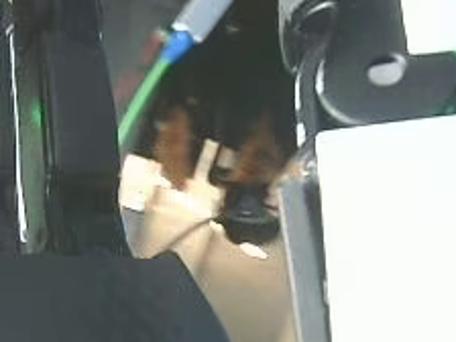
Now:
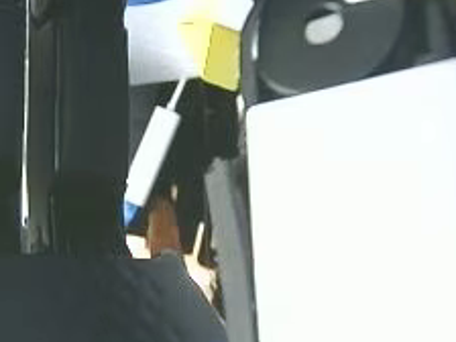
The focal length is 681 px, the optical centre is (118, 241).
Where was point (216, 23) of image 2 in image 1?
out of view
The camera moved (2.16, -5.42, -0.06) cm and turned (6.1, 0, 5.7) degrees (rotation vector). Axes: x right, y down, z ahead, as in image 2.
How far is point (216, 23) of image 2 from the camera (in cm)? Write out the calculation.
In image 1: out of view, so can't triangulate
Depth ~ 37.8 cm
